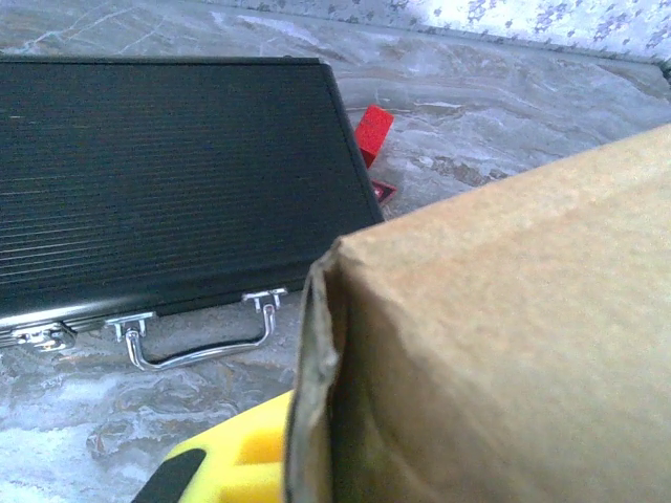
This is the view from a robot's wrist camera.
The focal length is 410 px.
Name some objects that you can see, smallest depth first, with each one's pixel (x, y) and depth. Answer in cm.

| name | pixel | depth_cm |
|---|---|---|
| black briefcase | [132, 191] | 28.1 |
| red block | [371, 132] | 40.8 |

